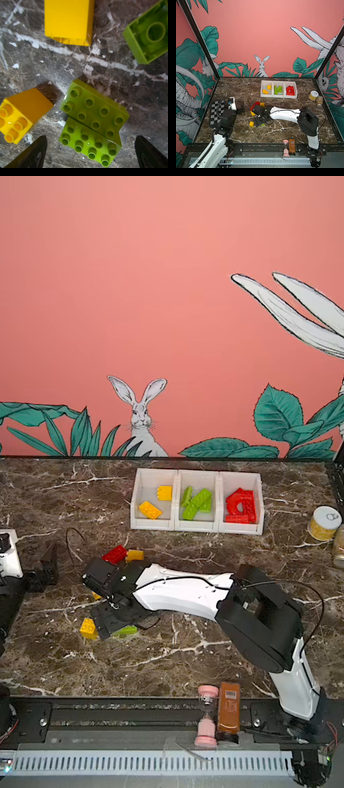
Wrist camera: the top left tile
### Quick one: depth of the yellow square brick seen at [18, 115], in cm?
8.2

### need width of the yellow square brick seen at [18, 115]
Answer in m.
0.032

